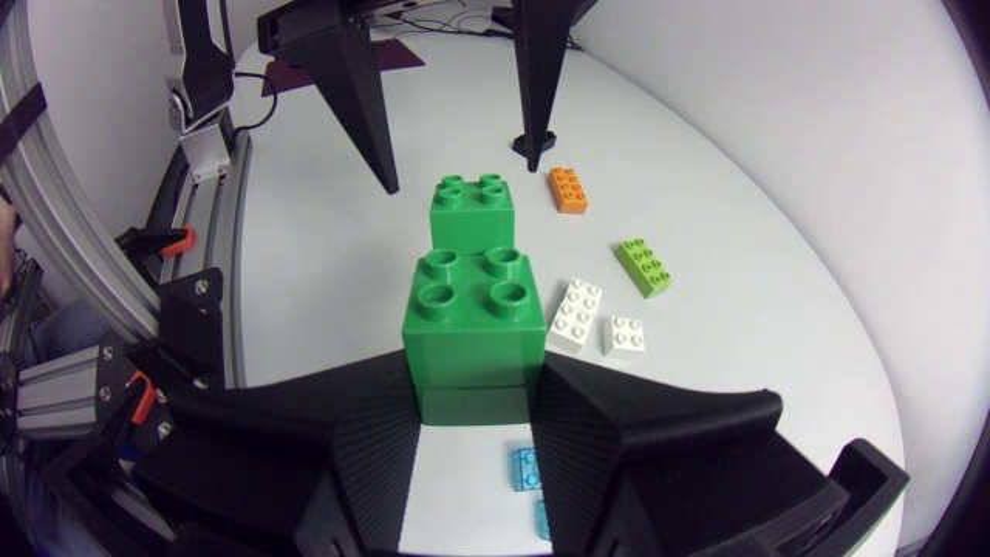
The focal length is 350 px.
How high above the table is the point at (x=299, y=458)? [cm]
Its height is 21.6 centimeters.

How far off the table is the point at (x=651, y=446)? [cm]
It's 22.1 centimeters up.

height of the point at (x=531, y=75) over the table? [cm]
Its height is 21.5 centimeters.

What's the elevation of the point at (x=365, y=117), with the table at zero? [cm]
Its height is 19.3 centimeters.

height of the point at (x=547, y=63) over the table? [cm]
It's 22.1 centimeters up.

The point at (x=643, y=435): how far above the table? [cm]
It's 22.2 centimeters up.

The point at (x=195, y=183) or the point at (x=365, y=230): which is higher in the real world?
The point at (x=195, y=183) is higher.

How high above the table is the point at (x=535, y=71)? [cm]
Its height is 21.7 centimeters.

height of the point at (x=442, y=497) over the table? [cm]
It's 0.0 centimeters up.

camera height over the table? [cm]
It's 26.0 centimeters up.

